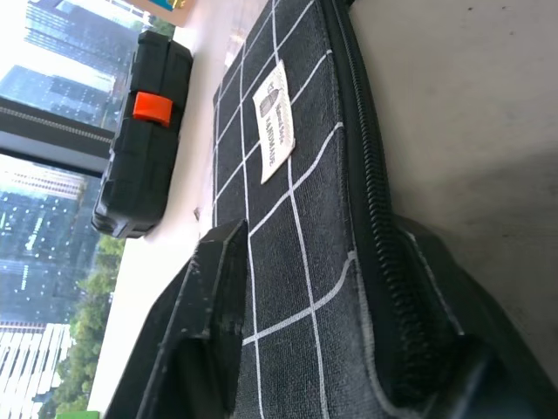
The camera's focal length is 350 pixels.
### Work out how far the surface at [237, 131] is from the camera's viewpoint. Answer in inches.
Around 8.0 in.

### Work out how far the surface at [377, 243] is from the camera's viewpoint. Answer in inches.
Around 3.2 in.

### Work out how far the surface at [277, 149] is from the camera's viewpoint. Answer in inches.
Around 5.9 in.

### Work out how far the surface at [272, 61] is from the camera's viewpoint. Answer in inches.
Around 7.0 in.

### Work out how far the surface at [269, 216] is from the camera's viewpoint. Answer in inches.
Around 5.6 in.

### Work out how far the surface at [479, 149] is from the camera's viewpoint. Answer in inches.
Around 3.4 in.

